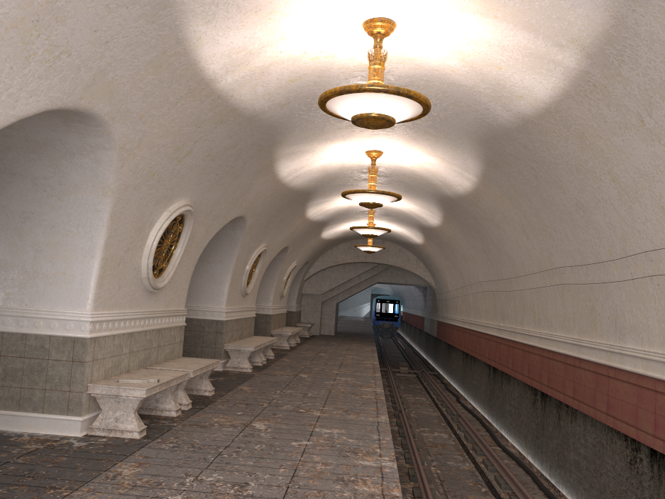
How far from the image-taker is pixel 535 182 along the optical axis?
8.02 meters

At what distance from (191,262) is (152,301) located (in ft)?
4.75

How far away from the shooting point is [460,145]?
882 cm

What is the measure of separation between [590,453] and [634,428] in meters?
1.61

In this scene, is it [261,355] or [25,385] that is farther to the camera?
[261,355]

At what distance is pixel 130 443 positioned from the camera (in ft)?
19.8

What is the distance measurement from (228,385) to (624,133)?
23.8 feet

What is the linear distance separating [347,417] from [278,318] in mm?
11644

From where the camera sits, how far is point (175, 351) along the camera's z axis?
30.1ft

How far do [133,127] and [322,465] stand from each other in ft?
11.5

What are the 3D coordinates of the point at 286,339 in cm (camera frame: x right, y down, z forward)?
(-134, 262, 1825)

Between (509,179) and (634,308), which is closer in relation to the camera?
(634,308)

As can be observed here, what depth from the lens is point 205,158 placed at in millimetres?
7526

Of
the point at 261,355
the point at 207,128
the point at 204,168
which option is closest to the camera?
the point at 207,128

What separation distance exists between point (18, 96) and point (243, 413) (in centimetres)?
503

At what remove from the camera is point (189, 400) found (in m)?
8.07

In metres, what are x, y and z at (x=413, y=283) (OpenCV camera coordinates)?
(3.47, 1.46, 27.02)

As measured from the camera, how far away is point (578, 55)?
5004 millimetres

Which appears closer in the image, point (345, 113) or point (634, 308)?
point (345, 113)

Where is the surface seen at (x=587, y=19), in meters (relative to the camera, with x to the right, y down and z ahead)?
(1.82, -1.64, 4.52)

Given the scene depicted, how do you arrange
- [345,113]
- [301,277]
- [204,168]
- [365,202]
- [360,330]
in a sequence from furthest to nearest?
[360,330] → [301,277] → [365,202] → [204,168] → [345,113]

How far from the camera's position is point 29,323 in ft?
20.7

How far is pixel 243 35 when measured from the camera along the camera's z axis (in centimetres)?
542
